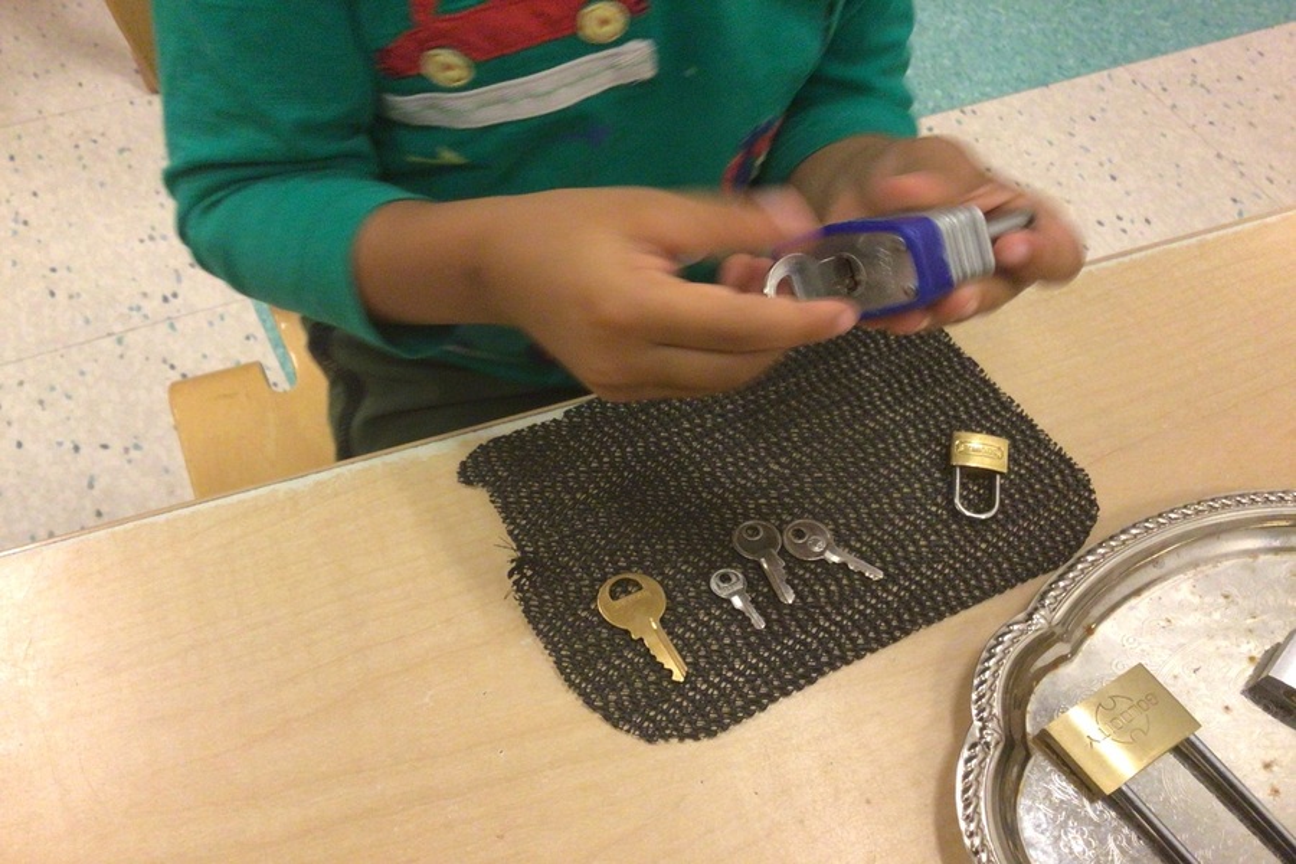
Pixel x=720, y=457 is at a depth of 0.542 m.
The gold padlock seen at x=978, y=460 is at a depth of 0.527 m.
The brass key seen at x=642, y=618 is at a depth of 0.497 m.
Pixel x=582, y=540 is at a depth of 0.518 m.
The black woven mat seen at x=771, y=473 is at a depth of 0.538 m.
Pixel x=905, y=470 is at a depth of 0.536 m.
